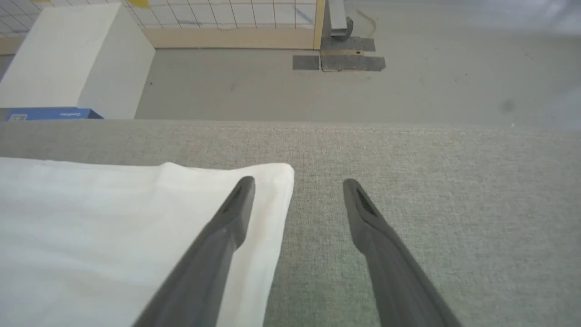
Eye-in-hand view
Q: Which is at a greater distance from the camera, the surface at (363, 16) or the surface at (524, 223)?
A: the surface at (363, 16)
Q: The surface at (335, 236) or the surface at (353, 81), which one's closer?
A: the surface at (335, 236)
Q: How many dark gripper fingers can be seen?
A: There are two dark gripper fingers.
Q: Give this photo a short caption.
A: Gripper above a white cloth
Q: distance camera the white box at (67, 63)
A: about 0.446 m
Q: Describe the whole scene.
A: Two dark gripper fingers reach over a grey, textured surface with a white cloth lying on its left side. Beyond the surface's edge is a plain grey floor, with a white box-like object at the left and a light wooden frame with a wire grid at the top.
